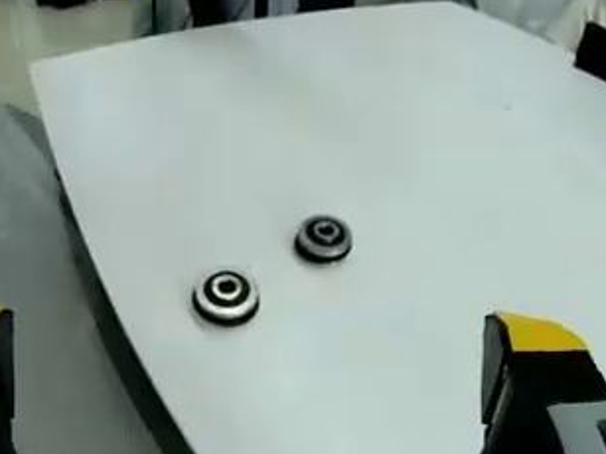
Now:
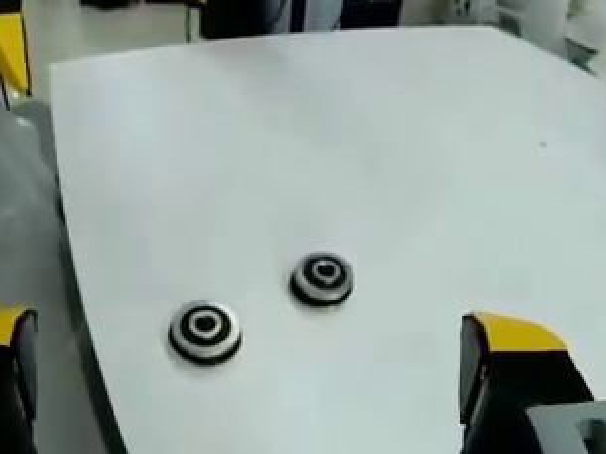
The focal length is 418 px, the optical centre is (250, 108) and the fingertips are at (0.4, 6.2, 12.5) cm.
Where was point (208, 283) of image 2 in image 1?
[217, 250]
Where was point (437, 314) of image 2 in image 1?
[435, 268]
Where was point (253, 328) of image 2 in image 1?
[268, 288]
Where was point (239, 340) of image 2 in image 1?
[258, 300]
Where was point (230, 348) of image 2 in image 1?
[250, 309]
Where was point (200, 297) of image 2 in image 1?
[218, 264]
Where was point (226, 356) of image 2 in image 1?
[247, 316]
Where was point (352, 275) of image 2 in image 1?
[350, 233]
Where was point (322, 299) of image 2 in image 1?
[325, 255]
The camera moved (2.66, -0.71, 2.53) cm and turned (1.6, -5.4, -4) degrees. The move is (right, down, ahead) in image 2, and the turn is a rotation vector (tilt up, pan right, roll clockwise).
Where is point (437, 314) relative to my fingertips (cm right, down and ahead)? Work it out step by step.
Same point in image 1: (435, 268)
Lens distortion: too large to triangulate
Depth by eye ≈ 25.7 cm
Right of the camera ≈ 13.6 cm
Down from the camera ≈ 15.1 cm
From the fingertips = (right, down, depth) - fingertips = (13.6, 15.1, 25.7) - (0.4, 6.2, 12.5) = (13.2, 8.9, 13.2) cm
If I closed now, would that point be between the fingertips? no
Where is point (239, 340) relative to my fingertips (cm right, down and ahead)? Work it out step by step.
Same point in image 1: (258, 300)
Lens distortion: large, but it mostly cancels out here
With the camera's turn undone = (258, 300) rotated by (-1.6, 5.4, 4) degrees = (284, 317)
Parallax in x = 284 - 239 = 45 px
Pixels from centre = 284 - 250 = 34 px
Depth = (focal length * move right - pixels from centre * move ahead) / parallax = (418 * 2.66 - 34 * 2.53) / 45 = (1111.88 - 86.02) / 45 = 1025.86 / 45 = 22.8 cm
Right of the camera ≈ -0.7 cm
Down from the camera ≈ 14.3 cm
From the fingertips = (right, down, depth) - fingertips = (-0.7, 14.3, 22.8) - (0.4, 6.2, 12.5) = (-1.1, 8.1, 10.3) cm
If I closed now, would that point be between the fingertips? no
